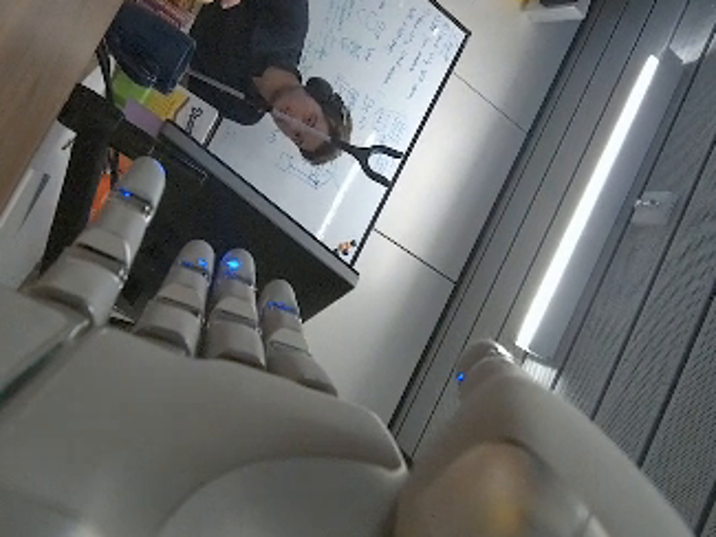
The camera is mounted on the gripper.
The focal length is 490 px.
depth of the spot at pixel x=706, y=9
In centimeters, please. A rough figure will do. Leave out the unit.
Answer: 238
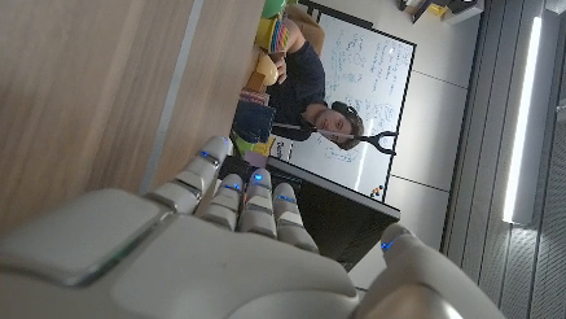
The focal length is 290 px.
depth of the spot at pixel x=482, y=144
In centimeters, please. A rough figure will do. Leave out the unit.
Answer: 251
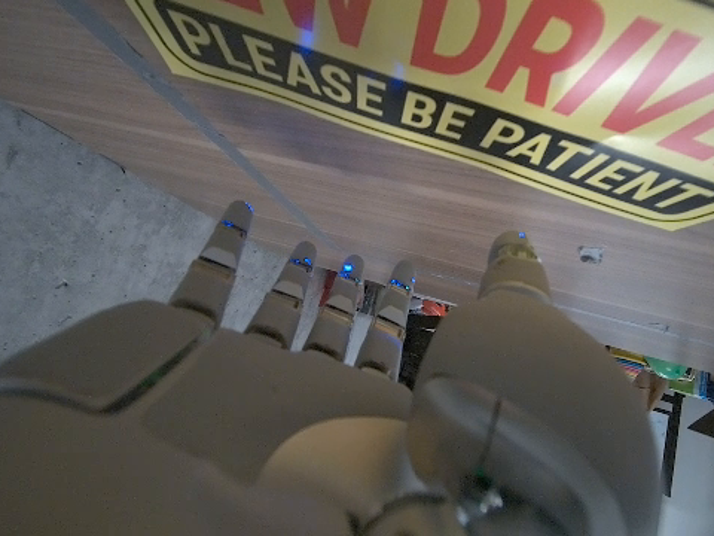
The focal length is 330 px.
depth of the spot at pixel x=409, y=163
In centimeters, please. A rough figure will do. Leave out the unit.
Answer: 21
